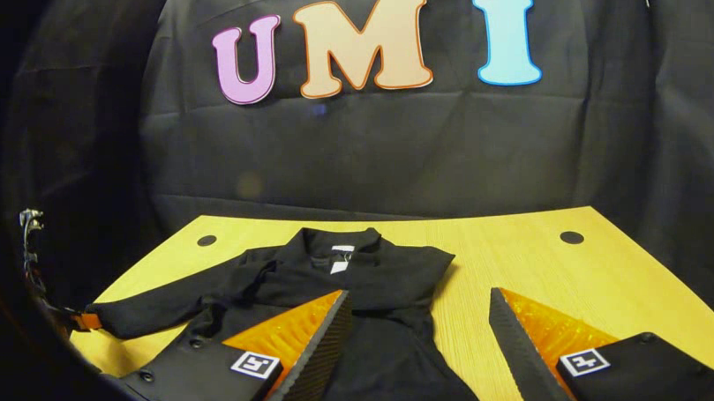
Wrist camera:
[request] Next, the distance between the surface at 406,82 and the surface at 198,189. Report lengths in inches. Round it. Digits only.
[reply] 32
[request] Tell me the distance from the viewpoint to the surface at 605,11. Report lengths in inches. Round it. Digits only.
[reply] 16
[request] Find the distance between the surface at 628,28 and the camera. Report lengths in inches. Round it. Digits only.
[reply] 15
[request] Please identify which of the surface at 575,178 and the surface at 198,189 is nearest the camera.
[reply] surface at 575,178
